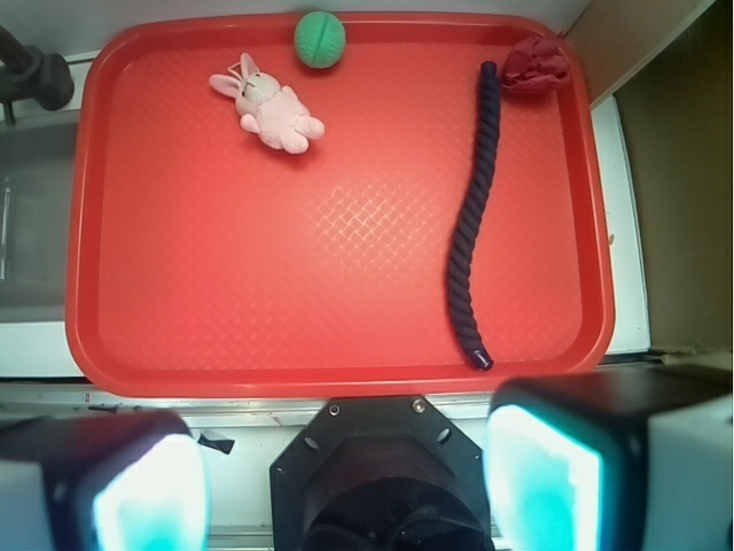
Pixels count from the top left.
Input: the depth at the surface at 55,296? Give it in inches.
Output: The range from the camera to the surface at 55,296 is 12.0 inches.
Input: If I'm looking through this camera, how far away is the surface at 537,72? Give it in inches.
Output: The distance from the camera to the surface at 537,72 is 11.6 inches.
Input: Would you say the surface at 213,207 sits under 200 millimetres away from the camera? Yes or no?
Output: no
